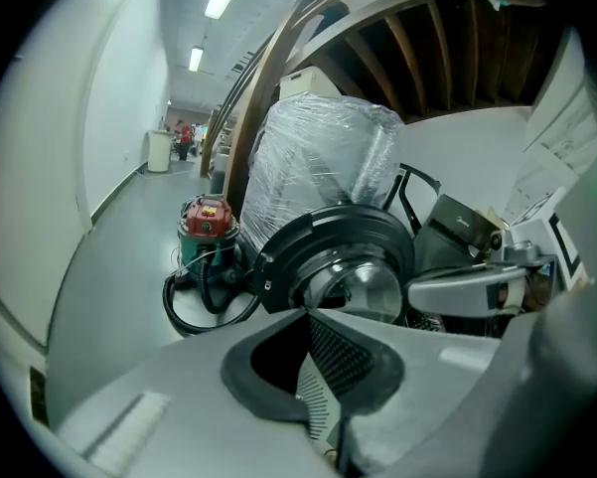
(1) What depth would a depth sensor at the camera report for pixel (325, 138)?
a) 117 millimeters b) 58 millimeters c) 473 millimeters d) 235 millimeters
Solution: c
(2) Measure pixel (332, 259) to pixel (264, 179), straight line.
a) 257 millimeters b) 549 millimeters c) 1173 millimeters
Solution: b
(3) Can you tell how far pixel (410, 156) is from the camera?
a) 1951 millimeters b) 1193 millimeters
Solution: b
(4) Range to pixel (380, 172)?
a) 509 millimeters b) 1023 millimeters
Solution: a
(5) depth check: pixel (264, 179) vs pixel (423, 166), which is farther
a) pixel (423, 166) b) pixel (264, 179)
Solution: a
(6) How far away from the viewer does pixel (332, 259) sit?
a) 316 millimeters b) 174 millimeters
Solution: a
